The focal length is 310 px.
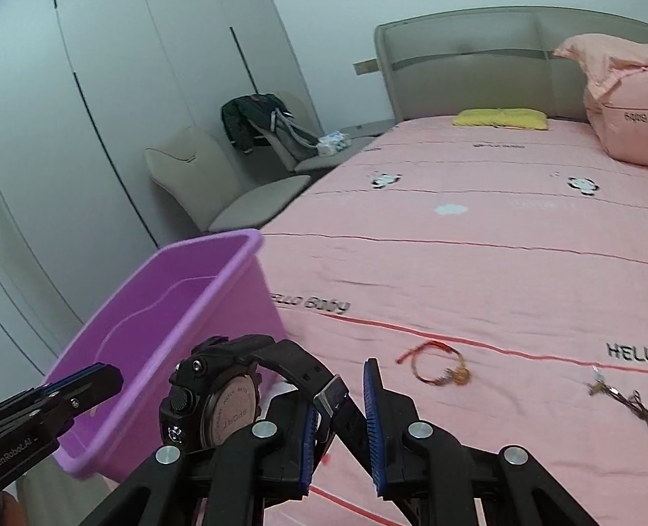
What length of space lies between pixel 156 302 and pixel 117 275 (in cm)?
96.1

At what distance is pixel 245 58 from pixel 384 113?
992mm

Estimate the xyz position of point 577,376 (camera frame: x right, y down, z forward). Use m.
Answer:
(0.295, 0.123, 0.253)

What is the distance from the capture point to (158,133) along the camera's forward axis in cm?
127.2

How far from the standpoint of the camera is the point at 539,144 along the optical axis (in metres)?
0.91

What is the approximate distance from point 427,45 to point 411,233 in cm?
139.4

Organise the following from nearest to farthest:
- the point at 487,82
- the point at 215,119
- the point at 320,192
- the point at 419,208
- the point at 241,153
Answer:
the point at 419,208 < the point at 320,192 < the point at 487,82 < the point at 215,119 < the point at 241,153

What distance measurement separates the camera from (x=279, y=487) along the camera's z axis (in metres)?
0.06

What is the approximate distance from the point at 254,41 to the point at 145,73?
0.83m

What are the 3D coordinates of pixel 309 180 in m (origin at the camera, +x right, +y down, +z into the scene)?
(-0.066, -0.370, 1.362)

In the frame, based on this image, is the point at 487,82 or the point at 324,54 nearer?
the point at 487,82

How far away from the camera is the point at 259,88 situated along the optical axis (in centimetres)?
175.6

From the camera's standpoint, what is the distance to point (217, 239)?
428mm

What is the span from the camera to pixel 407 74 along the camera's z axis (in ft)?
4.88

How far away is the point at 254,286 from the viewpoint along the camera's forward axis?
0.38 m

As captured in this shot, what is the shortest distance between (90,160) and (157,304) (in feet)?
3.48

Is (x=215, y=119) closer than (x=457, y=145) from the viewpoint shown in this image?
No

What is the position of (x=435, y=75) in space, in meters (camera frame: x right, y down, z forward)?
(0.582, -1.045, 1.396)

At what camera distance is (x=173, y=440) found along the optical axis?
0.09m

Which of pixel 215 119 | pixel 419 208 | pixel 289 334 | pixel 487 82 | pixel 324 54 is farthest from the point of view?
pixel 324 54

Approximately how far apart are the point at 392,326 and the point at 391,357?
56mm

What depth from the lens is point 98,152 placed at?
1.04 meters

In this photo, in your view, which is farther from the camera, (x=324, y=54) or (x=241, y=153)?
(x=324, y=54)
